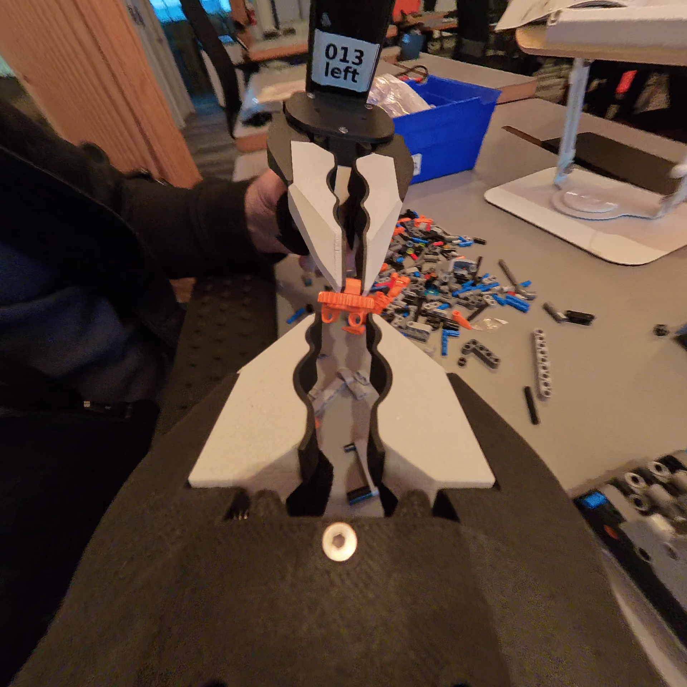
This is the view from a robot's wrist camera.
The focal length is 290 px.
How far does the gear at pixel <345, 299> lie from the point of view of this shot in mm? Format: JSON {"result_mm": 138}
Report the point-to-point distance between the gear at pixel <345, 299> and the spot at pixel <81, 336>. [mm] Format: JSON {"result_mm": 239}
Can you measure the spot at pixel <425, 31> to the spot at pixel <3, 173> in mm? Format: JSON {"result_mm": 4820}
Is the spot at pixel <3, 173> more than 80 mm from where the picture was taken? Format: JSON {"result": true}
What distance is the spot at pixel <489, 20> from the camera at in mm? Format: JSON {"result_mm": 1814}
What's the straight distance from the spot at pixel <29, 590> over to the spot at pixel <577, 394> in mm? Format: JSON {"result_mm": 381}
